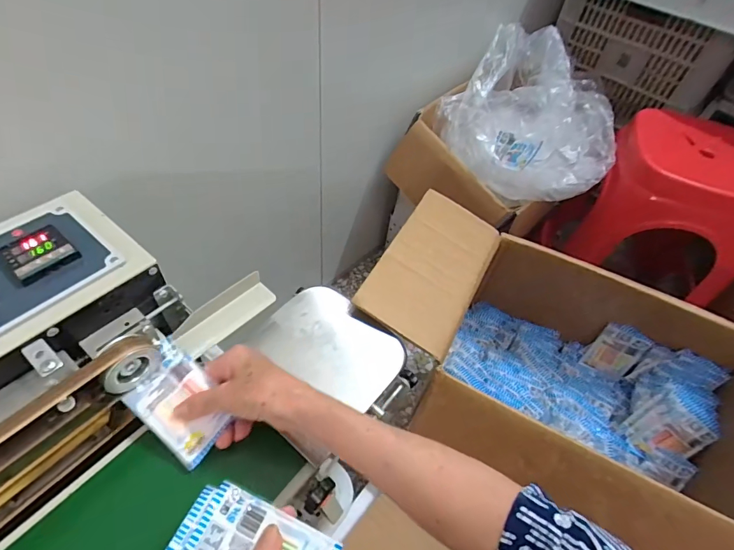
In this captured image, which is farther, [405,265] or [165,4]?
[165,4]

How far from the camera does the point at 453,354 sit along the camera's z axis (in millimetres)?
702

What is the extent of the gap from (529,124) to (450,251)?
0.379 meters

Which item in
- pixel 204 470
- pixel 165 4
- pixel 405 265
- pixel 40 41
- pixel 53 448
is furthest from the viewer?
pixel 165 4

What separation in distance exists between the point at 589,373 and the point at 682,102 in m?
0.740

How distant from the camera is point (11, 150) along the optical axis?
0.609m

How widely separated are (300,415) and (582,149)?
729mm

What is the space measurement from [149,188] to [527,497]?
2.447ft

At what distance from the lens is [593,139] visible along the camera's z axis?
0.834 metres

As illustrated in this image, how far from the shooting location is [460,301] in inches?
20.50

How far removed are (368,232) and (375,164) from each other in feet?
0.582

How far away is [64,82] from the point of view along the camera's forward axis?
2.097 ft

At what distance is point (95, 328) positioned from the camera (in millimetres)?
359

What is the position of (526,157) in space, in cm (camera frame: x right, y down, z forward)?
(29.1, -21.5, 74.0)

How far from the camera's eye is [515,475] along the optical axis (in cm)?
44.2

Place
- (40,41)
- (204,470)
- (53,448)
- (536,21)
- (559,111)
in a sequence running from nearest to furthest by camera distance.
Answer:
1. (53,448)
2. (204,470)
3. (40,41)
4. (559,111)
5. (536,21)

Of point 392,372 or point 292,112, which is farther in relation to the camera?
point 292,112

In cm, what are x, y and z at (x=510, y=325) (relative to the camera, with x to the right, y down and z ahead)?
(25.3, 8.9, 71.5)

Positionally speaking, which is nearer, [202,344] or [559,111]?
[202,344]

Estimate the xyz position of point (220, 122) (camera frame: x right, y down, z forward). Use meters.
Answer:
(-0.273, -0.285, 0.756)

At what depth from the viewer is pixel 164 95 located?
71.9 centimetres

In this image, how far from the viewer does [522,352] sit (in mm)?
700

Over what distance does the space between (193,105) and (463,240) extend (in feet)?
1.793
